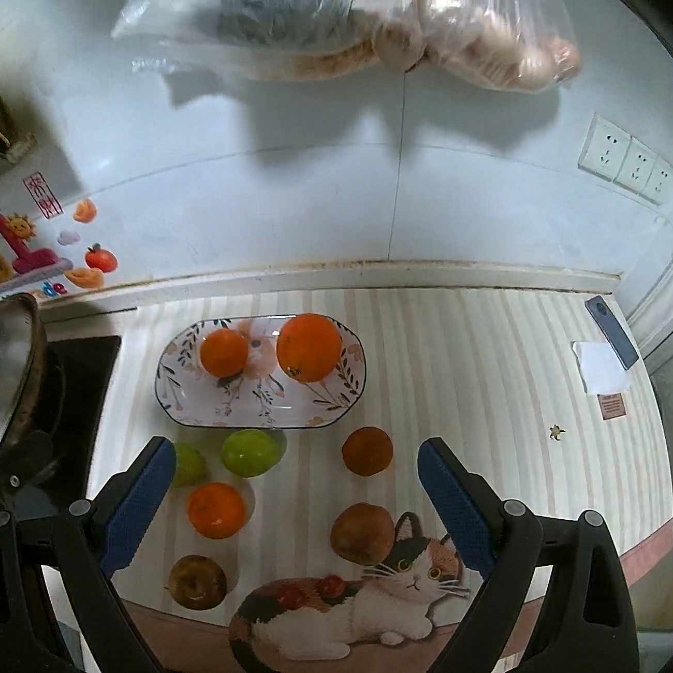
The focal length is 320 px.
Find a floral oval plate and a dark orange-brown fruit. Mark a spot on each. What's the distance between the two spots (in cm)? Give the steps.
Floral oval plate: at (215, 408), depth ≈ 39.7 cm
Dark orange-brown fruit: at (367, 450), depth ≈ 31.4 cm
Difference in the image plane ≈ 18.0 cm
Depth difference = 39.7 - 31.4 = 8.3 cm
Total distance = √(difference in the image plane² + depth difference²) = √(18.0² + 8.3²) = 19.8 cm
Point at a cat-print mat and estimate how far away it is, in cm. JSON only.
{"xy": [349, 610], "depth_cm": 26.3}
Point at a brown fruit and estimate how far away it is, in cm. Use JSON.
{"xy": [362, 533], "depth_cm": 26.8}
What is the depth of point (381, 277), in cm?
46.2
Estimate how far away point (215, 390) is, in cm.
41.3
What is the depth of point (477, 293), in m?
0.46
